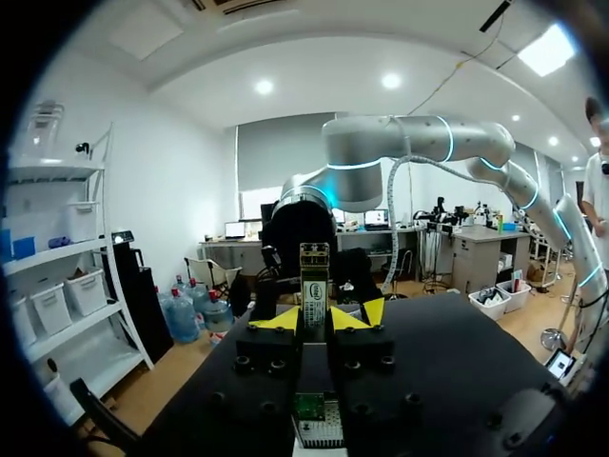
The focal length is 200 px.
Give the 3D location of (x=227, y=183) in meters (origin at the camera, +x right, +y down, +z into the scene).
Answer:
(-1.428, -0.822, 3.036)

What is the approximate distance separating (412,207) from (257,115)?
273.5 centimetres

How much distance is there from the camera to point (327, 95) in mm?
2179

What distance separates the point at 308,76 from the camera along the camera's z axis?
174.0 cm

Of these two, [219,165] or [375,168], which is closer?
[375,168]

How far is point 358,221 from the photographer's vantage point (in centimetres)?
277.3

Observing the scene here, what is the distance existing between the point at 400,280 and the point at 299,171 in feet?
7.021

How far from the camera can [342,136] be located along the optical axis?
0.938ft

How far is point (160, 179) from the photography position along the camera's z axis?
1643 mm

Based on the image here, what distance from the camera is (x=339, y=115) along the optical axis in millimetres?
2697

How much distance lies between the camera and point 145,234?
4.717 feet

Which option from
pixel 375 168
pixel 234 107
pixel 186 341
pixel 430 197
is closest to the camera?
pixel 375 168

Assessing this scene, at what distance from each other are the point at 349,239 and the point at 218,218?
2.002 meters

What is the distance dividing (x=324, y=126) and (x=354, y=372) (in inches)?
13.20

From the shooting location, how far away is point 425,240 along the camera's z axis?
2.302 meters

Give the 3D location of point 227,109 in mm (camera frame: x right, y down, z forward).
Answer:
(-1198, -1722, 2210)

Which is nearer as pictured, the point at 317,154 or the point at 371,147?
the point at 371,147

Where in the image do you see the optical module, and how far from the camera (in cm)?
(313, 290), 10.1 cm
